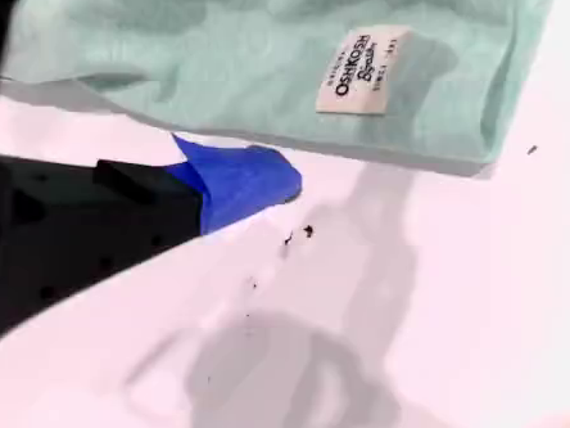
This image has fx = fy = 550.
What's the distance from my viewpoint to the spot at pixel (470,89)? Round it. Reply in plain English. The camera is separated from the spot at pixel (470,89) by 0.12 m.
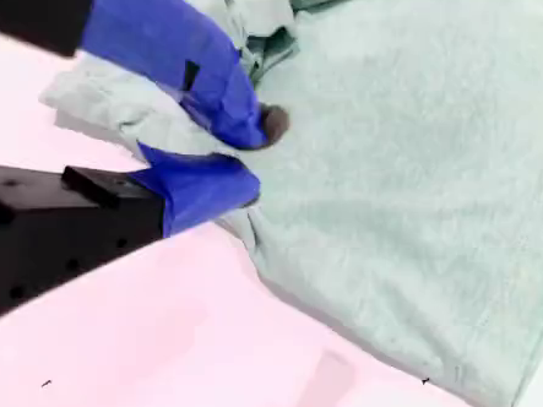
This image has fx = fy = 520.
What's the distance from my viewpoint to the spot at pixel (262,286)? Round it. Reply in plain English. The camera is separated from the spot at pixel (262,286) by 0.20 m.
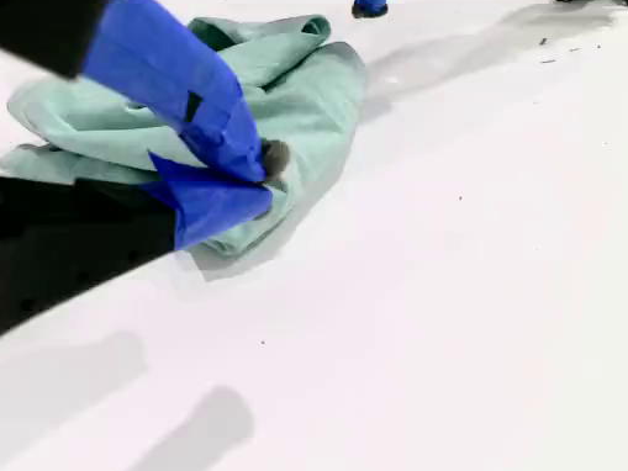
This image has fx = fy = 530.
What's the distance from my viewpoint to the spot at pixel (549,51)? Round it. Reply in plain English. The camera is separated from the spot at pixel (549,51) by 0.31 m.
